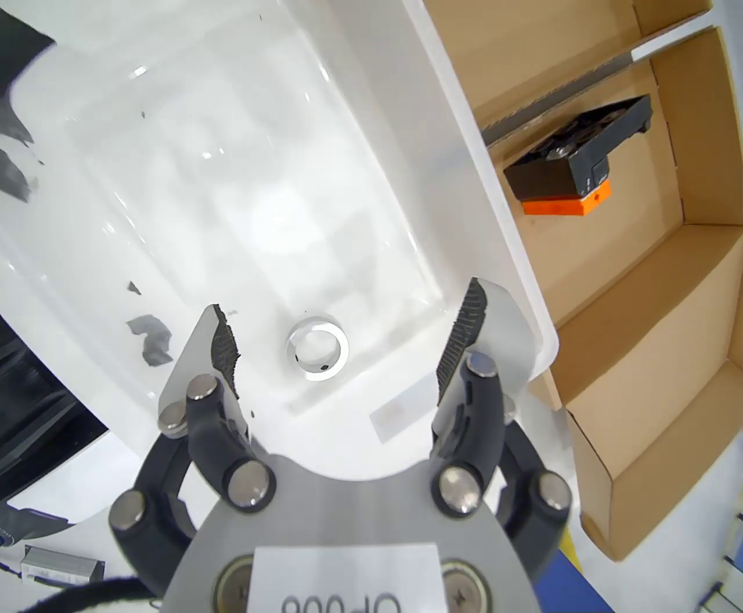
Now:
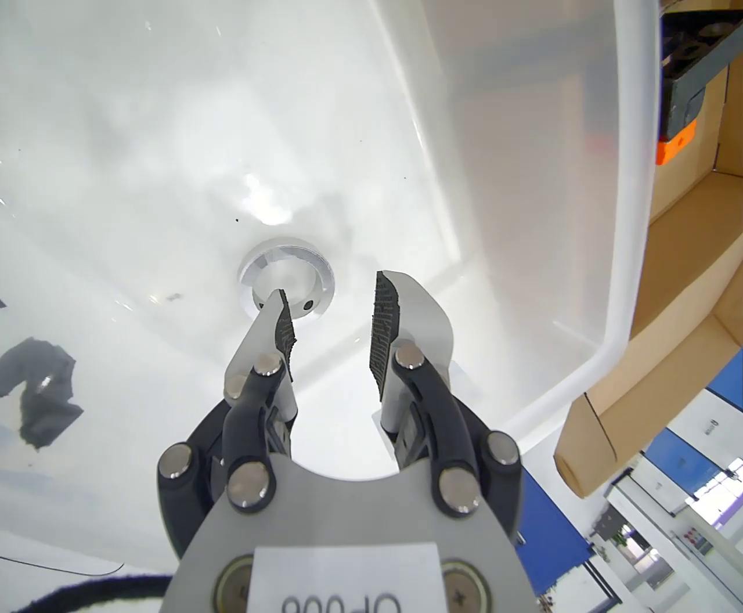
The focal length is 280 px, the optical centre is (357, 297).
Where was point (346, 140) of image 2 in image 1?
[351, 213]
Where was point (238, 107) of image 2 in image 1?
[287, 196]
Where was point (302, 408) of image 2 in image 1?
[316, 423]
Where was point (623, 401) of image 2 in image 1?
[648, 455]
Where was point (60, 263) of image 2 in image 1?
[167, 284]
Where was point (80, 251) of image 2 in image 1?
[181, 277]
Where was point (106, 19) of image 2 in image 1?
[220, 149]
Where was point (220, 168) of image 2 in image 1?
[274, 229]
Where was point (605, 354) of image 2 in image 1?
[543, 347]
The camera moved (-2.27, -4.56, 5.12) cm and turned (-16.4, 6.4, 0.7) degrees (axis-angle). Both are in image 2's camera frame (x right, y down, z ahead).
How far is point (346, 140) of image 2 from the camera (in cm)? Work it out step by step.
Match in image 1: (351, 213)
Lens distortion: small
Without the rotation = (351, 213) rotated by (16.4, -6.4, -0.7) degrees = (314, 113)
Shift in x = 314 − 346 = -32 px
Pixels from centre = 314 − 357 = -43 px
Depth = (focal length × move right − pixels from centre × move ahead) ÷ shift = (280 × (-2.27) − (-43) × 5.12) ÷ (-32) = (-635.6 − (-220.16)) ÷ (-32) = -415.44 ÷ (-32) = 13.0 cm
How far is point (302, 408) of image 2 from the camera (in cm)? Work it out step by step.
Match in image 1: (316, 423)
Lens distortion: small
Without the rotation = (316, 423) rotated by (16.4, -6.4, -0.7) degrees = (289, 338)
Shift in y = 338 − 408 = -70 px
Pixels from centre = 338 − 297 = 41 px
Depth = (focal length × move down − pixels from centre × move ahead) ÷ shift = (280 × (-4.56) − 41 × 5.12) ÷ (-70) = (-1276.8 − 209.92) ÷ (-70) = -1486.72 ÷ (-70) = 21.2 cm
